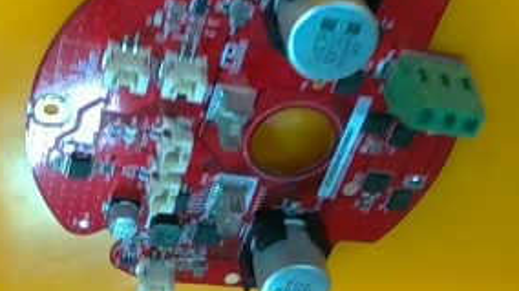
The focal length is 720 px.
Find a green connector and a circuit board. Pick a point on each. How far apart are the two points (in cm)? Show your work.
Green connector: at (415, 90), depth ≈ 13.9 cm
Circuit board: at (150, 119), depth ≈ 14.3 cm
Difference in the image plane ≈ 5.2 cm
Depth difference = 14.3 − 13.9 = 0.4 cm
Distance = √(difference in the image plane² + depth difference²) = √(5.2² + 0.4²) = 5.2 cm
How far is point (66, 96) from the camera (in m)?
0.140
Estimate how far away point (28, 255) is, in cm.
18.1
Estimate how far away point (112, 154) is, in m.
0.147
